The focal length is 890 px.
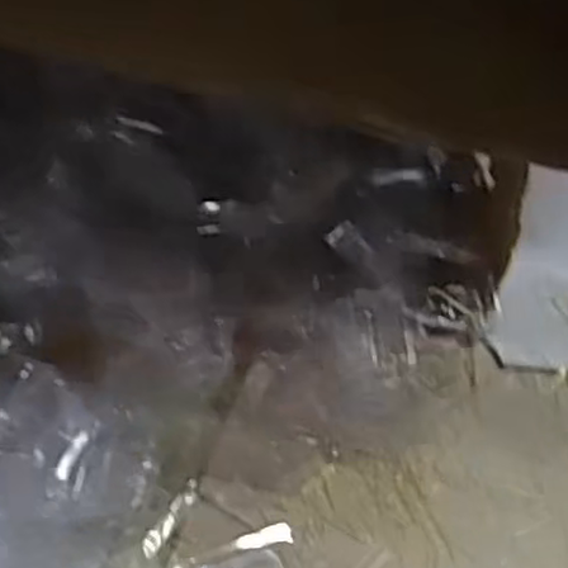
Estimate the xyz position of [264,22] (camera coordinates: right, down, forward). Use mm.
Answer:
(-15, -198, 684)

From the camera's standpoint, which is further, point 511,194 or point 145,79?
point 145,79

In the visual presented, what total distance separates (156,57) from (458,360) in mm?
338

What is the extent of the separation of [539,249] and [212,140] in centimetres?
29.6

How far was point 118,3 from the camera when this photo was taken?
0.679 metres

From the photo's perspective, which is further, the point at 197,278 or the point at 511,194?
the point at 197,278

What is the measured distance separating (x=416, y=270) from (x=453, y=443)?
0.138 metres

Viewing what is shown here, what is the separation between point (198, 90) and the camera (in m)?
0.686

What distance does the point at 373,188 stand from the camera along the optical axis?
0.662 metres

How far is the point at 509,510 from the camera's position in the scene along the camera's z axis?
0.647 m

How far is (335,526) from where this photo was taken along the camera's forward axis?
0.634 m

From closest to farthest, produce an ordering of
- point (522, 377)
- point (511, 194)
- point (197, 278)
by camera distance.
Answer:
1. point (511, 194)
2. point (197, 278)
3. point (522, 377)

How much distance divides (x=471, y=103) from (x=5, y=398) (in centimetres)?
37.7

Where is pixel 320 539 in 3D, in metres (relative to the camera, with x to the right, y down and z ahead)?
(0.026, 0.182, 0.627)

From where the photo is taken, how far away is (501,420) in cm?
69.8

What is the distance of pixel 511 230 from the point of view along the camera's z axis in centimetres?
62.0

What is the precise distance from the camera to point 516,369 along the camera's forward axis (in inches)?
28.64

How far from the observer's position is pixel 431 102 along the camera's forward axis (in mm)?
646

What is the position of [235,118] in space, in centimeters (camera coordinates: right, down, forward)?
(-3.7, -12.6, 68.4)

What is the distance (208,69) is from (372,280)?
0.204 m

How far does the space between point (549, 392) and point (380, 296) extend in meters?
0.169

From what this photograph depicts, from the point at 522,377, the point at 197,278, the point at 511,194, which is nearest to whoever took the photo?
the point at 511,194

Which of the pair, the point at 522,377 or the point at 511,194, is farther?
the point at 522,377
